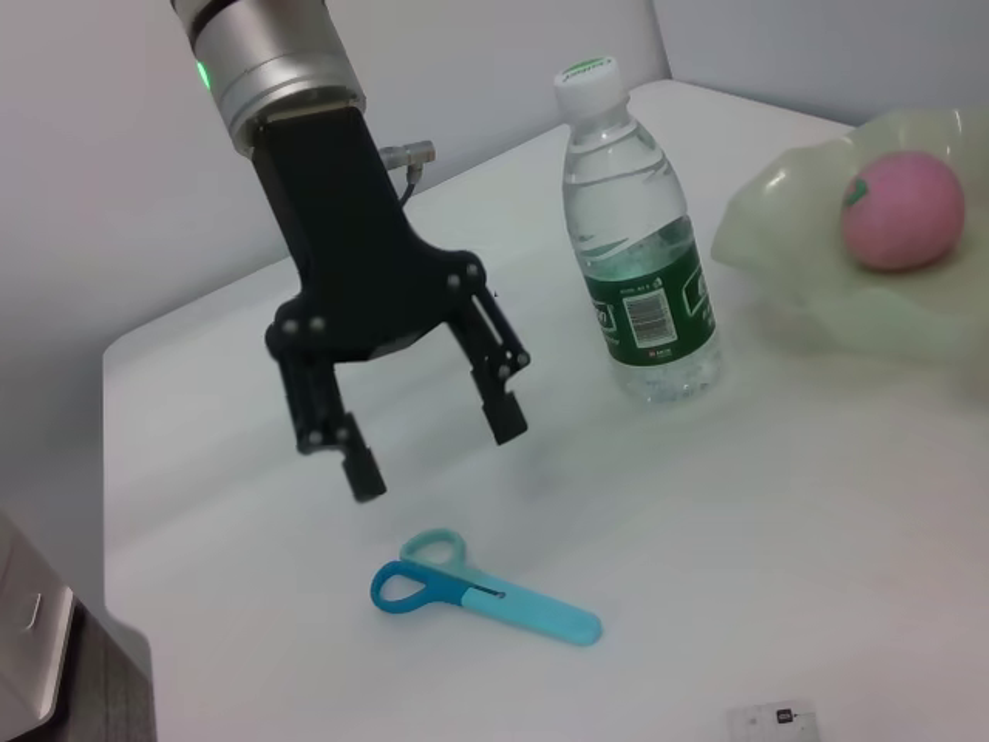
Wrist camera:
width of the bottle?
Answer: Approximately 58 mm.
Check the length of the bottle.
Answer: close to 178 mm
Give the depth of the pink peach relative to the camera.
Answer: 500 mm.
